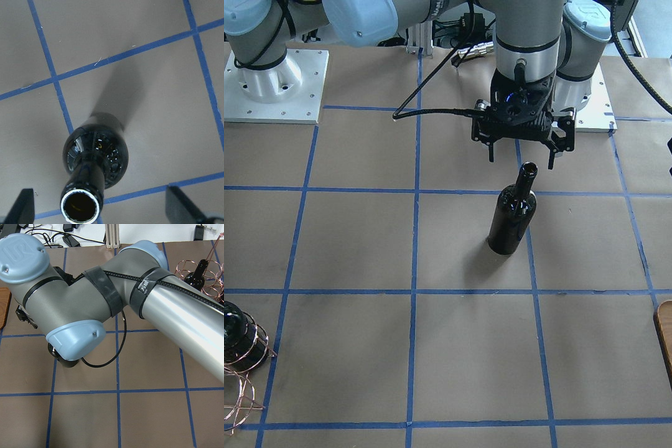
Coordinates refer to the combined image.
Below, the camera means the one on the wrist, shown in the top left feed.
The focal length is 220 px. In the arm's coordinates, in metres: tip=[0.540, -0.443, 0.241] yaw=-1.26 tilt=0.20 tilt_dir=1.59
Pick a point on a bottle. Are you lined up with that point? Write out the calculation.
Bottle: pixel (94, 161)
Where the gripper would land: (99, 189)
Error right in the image ~ -0.010 m
Error up in the image ~ 0.009 m
Image right, in the arm's axes = (cos(yaw), sin(yaw)) = (cos(-1.26), sin(-1.26)) = (0.306, -0.952)
Image up, in the arm's axes = (-sin(yaw), cos(yaw)) = (0.952, 0.306)
Move = error right * image right + error up * image up = -0.010 * (0.306, -0.952) + 0.009 * (0.952, 0.306) = (0.006, 0.012) m
Goal = tip + move = (0.540, -0.443) + (0.006, 0.012) = (0.546, -0.431) m
Length of the move = sqrt(0.006**2 + 0.012**2) = 0.013 m
Lined up (within 0.02 m)? 0.013 < 0.02, so yes
